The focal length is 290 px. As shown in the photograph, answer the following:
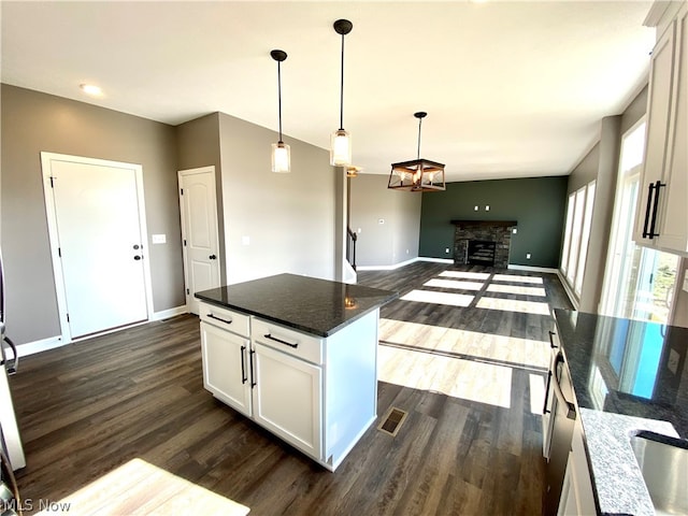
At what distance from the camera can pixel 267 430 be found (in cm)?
197

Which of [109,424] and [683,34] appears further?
[109,424]

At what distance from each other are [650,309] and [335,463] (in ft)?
10.2

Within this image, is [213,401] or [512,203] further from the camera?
[512,203]

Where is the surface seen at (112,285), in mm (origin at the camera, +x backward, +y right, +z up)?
(-3580, -2875, -340)

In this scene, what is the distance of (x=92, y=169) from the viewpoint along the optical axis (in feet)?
11.0

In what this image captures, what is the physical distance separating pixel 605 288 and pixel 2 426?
527 centimetres

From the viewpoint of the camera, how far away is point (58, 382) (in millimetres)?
2527

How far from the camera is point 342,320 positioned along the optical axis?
156 centimetres

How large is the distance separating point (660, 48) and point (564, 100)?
1.74 metres

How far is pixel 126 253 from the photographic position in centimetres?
368

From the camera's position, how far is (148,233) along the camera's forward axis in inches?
152

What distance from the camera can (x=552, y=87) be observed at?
8.84ft

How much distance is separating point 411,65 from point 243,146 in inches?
91.8

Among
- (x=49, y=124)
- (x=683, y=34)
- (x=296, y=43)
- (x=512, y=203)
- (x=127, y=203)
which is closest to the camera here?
(x=683, y=34)

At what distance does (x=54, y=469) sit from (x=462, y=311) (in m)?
4.63

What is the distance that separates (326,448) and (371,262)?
6.89m

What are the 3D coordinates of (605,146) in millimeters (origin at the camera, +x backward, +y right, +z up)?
(-3420, 3104, 1319)

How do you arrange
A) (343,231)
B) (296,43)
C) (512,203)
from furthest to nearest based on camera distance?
1. (512,203)
2. (343,231)
3. (296,43)

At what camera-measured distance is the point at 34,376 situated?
102 inches

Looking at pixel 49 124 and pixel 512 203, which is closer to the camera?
pixel 49 124

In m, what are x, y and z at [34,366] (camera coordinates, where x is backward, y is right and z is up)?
(-2.79, -2.99, -1.04)

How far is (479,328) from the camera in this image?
3.89 meters
